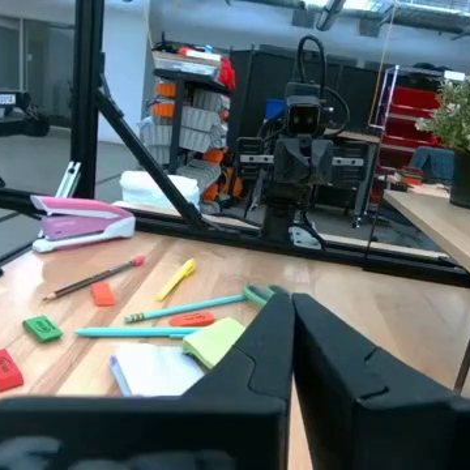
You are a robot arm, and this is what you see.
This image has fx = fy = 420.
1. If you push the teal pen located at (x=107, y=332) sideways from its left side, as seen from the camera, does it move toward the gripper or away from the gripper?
toward the gripper
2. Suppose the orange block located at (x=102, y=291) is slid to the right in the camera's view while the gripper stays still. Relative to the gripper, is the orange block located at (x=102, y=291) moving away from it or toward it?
toward it
